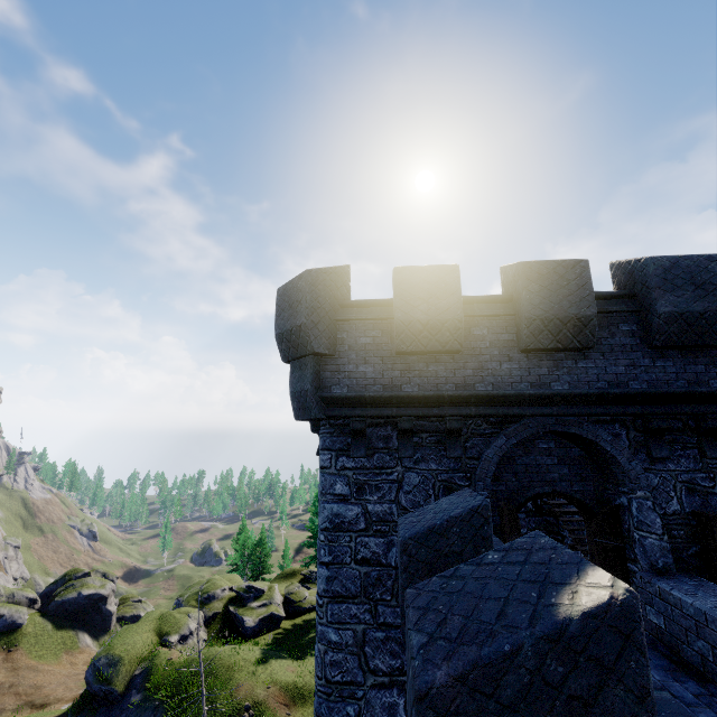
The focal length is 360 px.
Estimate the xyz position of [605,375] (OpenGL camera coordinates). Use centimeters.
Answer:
(496, -35, -719)

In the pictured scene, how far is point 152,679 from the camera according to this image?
20.0 meters

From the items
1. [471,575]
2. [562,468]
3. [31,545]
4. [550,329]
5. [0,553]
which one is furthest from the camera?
[31,545]

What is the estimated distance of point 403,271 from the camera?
7.49 metres

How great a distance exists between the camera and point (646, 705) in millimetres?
1838

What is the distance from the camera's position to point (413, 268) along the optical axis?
749 centimetres

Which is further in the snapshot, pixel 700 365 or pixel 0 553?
pixel 0 553

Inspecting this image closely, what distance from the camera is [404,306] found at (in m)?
7.32

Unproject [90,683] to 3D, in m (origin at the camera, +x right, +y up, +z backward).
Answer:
(-15.86, -19.23, -21.19)

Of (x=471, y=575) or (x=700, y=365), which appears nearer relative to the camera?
(x=471, y=575)

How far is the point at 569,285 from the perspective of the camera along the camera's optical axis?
281 inches

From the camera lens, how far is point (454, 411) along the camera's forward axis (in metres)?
7.34

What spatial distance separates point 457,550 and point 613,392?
4.74 m

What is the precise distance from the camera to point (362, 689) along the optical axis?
6766mm

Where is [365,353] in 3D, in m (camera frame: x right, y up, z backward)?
(0.16, 0.11, -7.71)

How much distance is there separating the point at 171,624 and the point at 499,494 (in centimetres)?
2985

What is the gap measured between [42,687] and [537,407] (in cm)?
3920

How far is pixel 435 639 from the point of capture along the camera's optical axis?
2299 mm

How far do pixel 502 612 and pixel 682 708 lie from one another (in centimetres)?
152

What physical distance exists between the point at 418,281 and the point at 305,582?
40.3m

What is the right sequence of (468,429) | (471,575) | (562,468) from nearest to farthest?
(471,575)
(468,429)
(562,468)

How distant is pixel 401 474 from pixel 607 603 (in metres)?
5.71

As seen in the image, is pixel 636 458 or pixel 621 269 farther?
pixel 621 269
